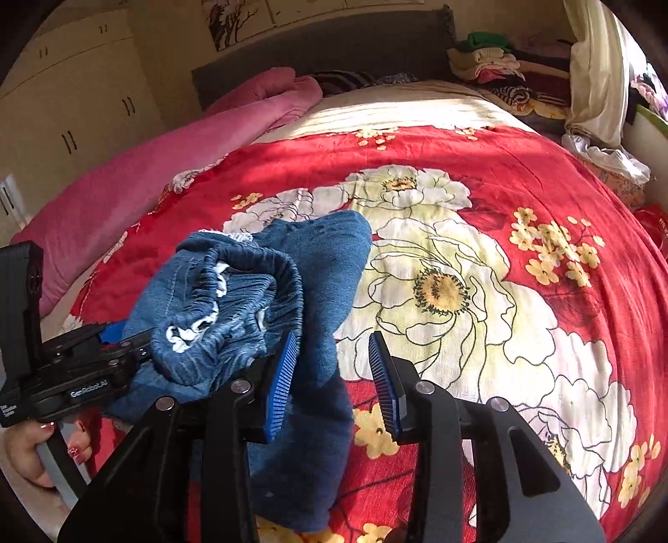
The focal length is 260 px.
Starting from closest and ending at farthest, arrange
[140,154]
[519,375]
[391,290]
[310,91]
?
[519,375]
[391,290]
[140,154]
[310,91]

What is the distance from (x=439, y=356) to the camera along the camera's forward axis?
0.456 feet

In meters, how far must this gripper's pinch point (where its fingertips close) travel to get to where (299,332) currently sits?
0.02

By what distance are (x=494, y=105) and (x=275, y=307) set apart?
96.1 cm

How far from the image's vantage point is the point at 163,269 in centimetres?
19.0

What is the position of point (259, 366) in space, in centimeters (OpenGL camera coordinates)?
(-2.7, -3.4, -8.8)

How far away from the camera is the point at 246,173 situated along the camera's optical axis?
1.388 feet

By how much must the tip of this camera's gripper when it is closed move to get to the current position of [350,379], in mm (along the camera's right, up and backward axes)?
(10, -26, -15)

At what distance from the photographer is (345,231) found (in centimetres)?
19.0

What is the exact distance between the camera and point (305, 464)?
97mm

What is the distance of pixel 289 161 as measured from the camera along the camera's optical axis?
42.6 cm

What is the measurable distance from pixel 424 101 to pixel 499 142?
53.2cm

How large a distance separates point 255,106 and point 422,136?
631 millimetres

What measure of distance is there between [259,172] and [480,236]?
14.39 inches

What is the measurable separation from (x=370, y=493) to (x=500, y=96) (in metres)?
1.59

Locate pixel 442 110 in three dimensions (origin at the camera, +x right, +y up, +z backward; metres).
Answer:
(0.318, 0.471, -0.576)

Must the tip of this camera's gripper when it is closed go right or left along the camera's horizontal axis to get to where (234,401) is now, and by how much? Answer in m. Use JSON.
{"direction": "left", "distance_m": 0.031}

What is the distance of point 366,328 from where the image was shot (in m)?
0.17

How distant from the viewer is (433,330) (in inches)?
5.97

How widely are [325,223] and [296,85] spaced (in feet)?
4.59

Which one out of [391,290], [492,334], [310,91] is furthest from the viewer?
[310,91]

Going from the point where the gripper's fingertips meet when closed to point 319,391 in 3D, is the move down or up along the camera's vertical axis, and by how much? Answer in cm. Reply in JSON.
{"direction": "down", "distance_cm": 2.4}

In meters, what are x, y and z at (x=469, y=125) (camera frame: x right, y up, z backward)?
(0.295, 0.319, -0.421)

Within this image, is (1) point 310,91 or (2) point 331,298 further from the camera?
(1) point 310,91

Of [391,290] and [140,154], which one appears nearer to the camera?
[391,290]

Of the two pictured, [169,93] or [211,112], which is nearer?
[211,112]

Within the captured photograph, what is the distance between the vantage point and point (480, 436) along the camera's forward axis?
0.06 m
